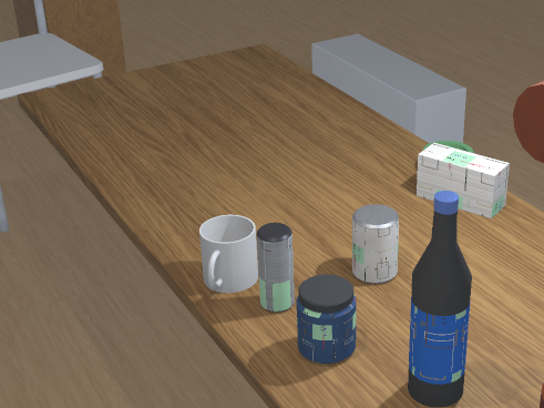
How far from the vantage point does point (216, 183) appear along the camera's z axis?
1810mm

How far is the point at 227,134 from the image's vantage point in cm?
200.4

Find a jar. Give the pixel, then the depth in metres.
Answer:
(326, 318), 1.271 metres

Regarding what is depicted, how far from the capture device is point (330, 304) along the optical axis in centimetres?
126.6

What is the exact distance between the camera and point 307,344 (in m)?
1.306

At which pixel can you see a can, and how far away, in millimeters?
(276,266), 1385 millimeters

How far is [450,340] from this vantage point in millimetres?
1172

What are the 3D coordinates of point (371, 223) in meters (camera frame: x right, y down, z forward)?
(0.155, 0.030, 1.437)

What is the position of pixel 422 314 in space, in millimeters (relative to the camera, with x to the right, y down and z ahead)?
(191, 140, 1165)

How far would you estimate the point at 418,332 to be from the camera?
1184 mm

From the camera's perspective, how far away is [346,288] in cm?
129.6

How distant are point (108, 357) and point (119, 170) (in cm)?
70.9

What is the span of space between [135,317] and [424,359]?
1.471 meters

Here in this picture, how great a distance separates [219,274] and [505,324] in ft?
1.474

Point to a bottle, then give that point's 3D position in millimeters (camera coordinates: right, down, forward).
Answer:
(440,312), at (211, 136, 1150)

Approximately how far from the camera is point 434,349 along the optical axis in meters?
1.180
